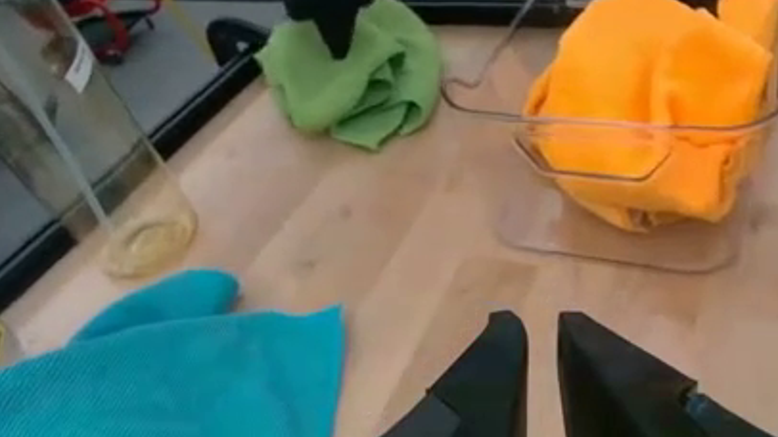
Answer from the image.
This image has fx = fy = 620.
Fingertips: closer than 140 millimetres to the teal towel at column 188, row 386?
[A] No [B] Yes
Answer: [A] No
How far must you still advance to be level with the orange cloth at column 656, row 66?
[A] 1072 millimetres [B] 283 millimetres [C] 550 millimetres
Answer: [B] 283 millimetres
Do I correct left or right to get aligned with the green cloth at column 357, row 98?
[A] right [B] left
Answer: [B] left
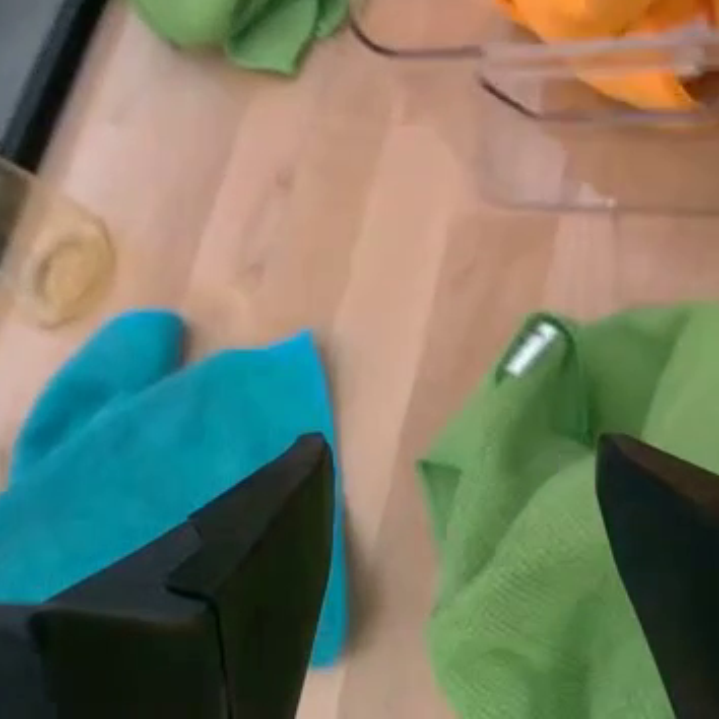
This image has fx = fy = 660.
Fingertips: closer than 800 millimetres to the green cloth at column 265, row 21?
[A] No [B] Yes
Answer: [B] Yes
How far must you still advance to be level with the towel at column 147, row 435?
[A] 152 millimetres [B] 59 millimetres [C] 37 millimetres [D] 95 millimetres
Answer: [A] 152 millimetres
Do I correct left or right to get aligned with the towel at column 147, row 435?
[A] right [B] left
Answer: [B] left
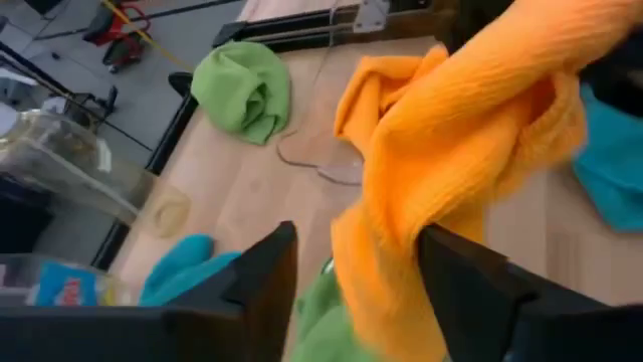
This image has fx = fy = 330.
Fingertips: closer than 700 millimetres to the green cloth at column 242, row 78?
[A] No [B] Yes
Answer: [B] Yes
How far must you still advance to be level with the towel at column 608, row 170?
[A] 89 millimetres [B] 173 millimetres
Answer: [B] 173 millimetres
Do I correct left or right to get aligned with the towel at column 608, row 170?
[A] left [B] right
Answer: [B] right
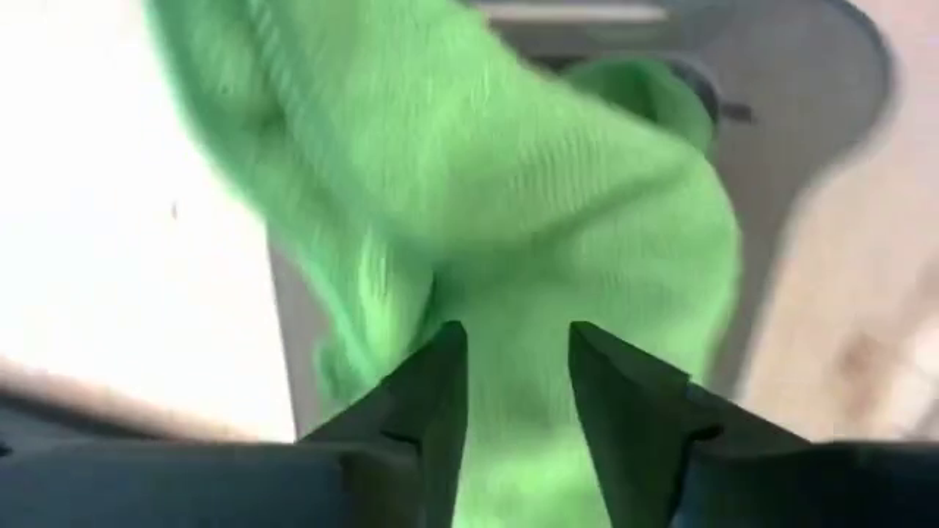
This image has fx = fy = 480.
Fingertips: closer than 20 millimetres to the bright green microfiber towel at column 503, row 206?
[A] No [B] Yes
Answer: [A] No
